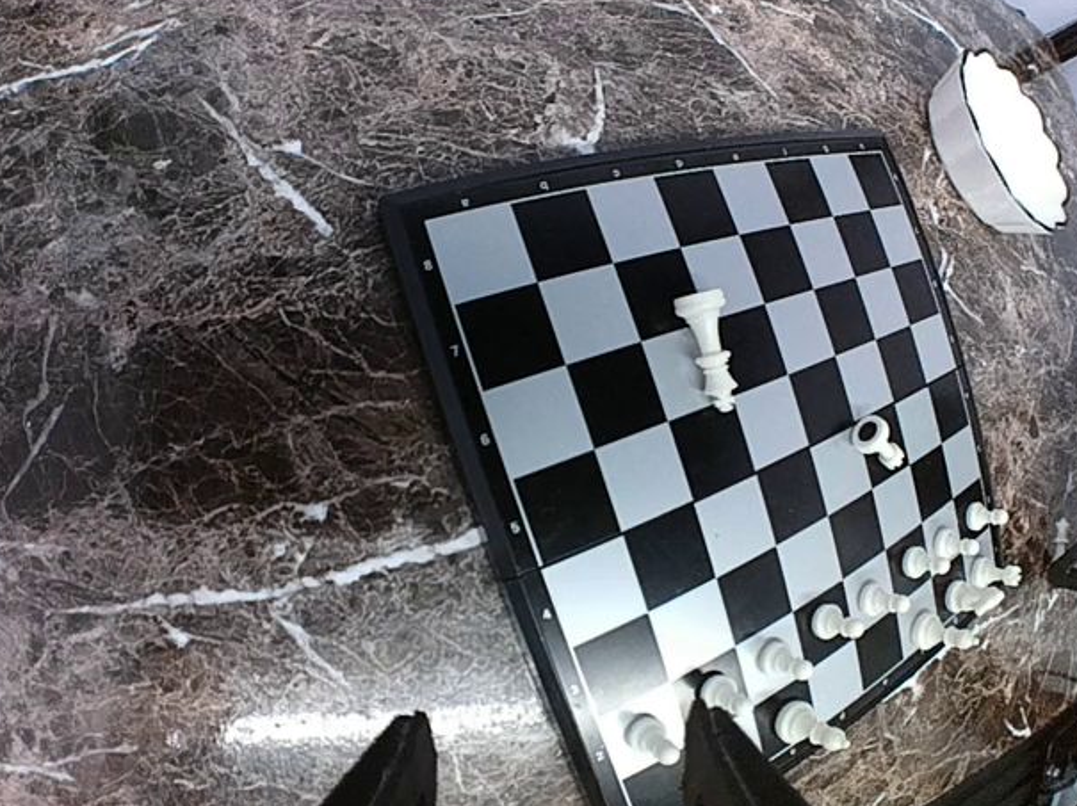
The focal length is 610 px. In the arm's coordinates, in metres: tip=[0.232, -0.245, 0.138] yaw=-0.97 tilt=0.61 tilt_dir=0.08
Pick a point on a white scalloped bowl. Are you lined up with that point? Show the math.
White scalloped bowl: at (965, 98)
Going straight down, the gripper lands at: (442, 602)
Gap right in the picture ~ 0.304 m
Gap up in the picture ~ 0.267 m
Picture right, in the arm's axes = (cos(yaw), sin(yaw)) = (cos(-0.97), sin(-0.97)) = (0.565, -0.825)
Picture up, in the arm's axes = (-sin(yaw), cos(yaw)) = (0.825, 0.565)
Move = gap right * picture right + gap up * picture up = 0.304 * (0.565, -0.825) + 0.267 * (0.825, 0.565) = (0.392, -0.100) m
Target = tip + move = (0.232, -0.245) + (0.392, -0.100) = (0.624, -0.345) m
Length of the move = sqrt(0.392**2 + (-0.100)**2) = 0.405 m
Lined up (within 0.02 m)? 0.405 >= 0.02, so no
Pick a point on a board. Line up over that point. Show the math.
Board: at (670, 534)
Going straight down, the gripper lands at: (442, 602)
Gap right in the picture ~ 0.084 m
Gap up in the picture ~ 0.023 m
Picture right, in the arm's axes = (cos(yaw), sin(yaw)) = (cos(-0.97), sin(-0.97)) = (0.565, -0.825)
Picture up, in the arm's axes = (-sin(yaw), cos(yaw)) = (0.825, 0.565)
Move = gap right * picture right + gap up * picture up = 0.084 * (0.565, -0.825) + 0.023 * (0.825, 0.565) = (0.066, -0.056) m
Target = tip + move = (0.232, -0.245) + (0.066, -0.056) = (0.298, -0.301) m
Length of the move = sqrt(0.066**2 + (-0.056)**2) = 0.087 m
Lined up to begin with (within 0.02 m)? 0.087 >= 0.02, so no
